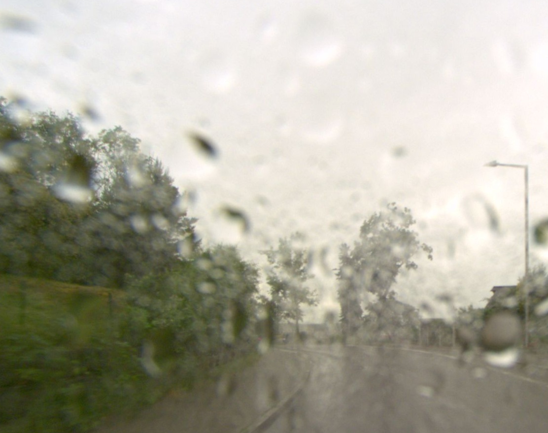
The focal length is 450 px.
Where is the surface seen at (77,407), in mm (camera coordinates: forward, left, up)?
(7221, 2894, -2899)

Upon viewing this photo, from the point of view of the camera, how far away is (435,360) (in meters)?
18.1

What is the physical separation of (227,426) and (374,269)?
3366cm

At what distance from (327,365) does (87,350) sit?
13.3 meters

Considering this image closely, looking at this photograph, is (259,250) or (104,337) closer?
(104,337)

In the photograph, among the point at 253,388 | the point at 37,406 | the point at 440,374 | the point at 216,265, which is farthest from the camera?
the point at 216,265

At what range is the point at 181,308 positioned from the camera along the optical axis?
39.5 feet

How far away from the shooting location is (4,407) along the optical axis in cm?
615

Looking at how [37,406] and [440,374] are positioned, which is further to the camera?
[440,374]

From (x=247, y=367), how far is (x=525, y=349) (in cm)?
1162

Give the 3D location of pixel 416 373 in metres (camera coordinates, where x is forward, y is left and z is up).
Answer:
(13.81, -4.66, -5.09)

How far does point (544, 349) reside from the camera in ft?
53.3

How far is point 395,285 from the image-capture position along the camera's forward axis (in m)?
44.2

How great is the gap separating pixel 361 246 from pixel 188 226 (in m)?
16.3

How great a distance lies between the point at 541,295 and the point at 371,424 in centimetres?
2300

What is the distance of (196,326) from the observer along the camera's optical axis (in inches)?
456

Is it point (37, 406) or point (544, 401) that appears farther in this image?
point (544, 401)

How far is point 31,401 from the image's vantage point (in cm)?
652

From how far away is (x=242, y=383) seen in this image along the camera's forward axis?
42.2 feet

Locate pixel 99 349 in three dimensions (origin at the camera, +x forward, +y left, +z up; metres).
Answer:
(7.85, 2.72, -2.17)

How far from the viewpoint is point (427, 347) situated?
28.2 metres

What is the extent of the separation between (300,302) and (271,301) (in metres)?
5.71

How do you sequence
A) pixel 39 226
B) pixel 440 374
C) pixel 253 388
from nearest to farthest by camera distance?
pixel 253 388 < pixel 440 374 < pixel 39 226
